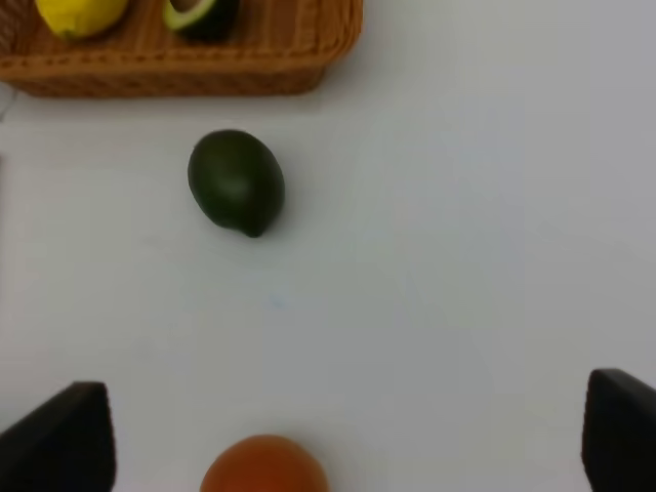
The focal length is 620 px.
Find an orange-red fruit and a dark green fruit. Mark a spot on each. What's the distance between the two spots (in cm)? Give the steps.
Orange-red fruit: pixel (264, 468), depth ≈ 31.2 cm
Dark green fruit: pixel (237, 181), depth ≈ 38.8 cm
Offset across the image ≈ 15.5 cm
Depth offset = 38.8 - 31.2 = 7.6 cm
Distance = sqrt(offset across the image^2 + depth offset^2) = sqrt(15.5^2 + 7.6^2) = 17.3 cm
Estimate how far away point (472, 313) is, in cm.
40.0
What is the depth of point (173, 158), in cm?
46.6
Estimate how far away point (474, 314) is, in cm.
39.9
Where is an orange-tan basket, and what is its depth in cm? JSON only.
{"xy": [186, 75], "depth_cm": 45.0}
